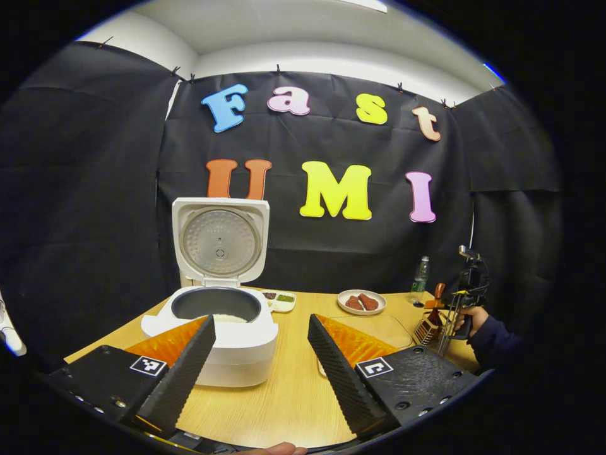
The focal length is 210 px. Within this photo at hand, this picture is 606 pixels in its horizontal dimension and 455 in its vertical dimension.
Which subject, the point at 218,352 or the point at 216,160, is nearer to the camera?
the point at 218,352

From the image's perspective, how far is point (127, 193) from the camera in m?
0.654

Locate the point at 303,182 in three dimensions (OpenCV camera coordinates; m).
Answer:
(0.008, -0.243, 0.950)

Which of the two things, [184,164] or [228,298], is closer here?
[228,298]

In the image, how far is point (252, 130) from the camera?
3.068 ft

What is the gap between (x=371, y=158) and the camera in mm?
963

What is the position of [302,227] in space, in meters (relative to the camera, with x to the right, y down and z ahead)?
(-0.001, 0.002, 0.943)

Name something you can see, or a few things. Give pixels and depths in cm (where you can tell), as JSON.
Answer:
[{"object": "wooden table", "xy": [284, 392]}, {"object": "clear shallow container", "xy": [379, 328]}, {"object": "chopstick holder", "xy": [428, 327], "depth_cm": 45.6}, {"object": "white rice cooker", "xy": [221, 328], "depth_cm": 23.9}]

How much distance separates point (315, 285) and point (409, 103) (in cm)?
141.0

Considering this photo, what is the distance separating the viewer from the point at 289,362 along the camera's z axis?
1.213 feet

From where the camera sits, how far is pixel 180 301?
1.126ft

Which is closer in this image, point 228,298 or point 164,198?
point 228,298

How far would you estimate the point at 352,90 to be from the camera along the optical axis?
3.070 feet

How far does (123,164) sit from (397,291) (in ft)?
5.166

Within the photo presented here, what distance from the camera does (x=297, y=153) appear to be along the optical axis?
95.1 centimetres

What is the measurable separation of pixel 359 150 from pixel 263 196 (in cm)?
57.0

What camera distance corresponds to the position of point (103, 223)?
531 millimetres

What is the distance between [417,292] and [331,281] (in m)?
0.434
